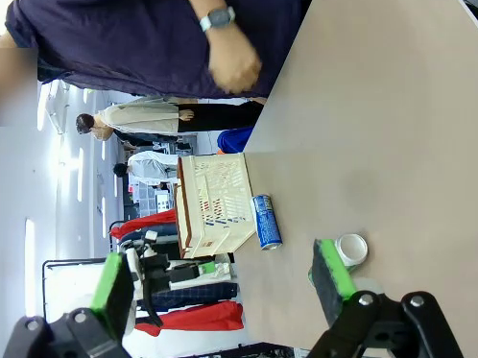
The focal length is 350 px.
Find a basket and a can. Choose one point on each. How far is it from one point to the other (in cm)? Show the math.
Basket: at (215, 225), depth ≈ 96.2 cm
Can: at (269, 234), depth ≈ 80.3 cm
Difference in the image plane ≈ 13.5 cm
Depth difference = 96.2 - 80.3 = 15.9 cm
Distance = sqrt(difference in the image plane^2 + depth difference^2) = sqrt(13.5^2 + 15.9^2) = 20.9 cm
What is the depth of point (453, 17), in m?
0.288
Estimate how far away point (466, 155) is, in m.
0.294
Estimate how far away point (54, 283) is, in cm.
271.0
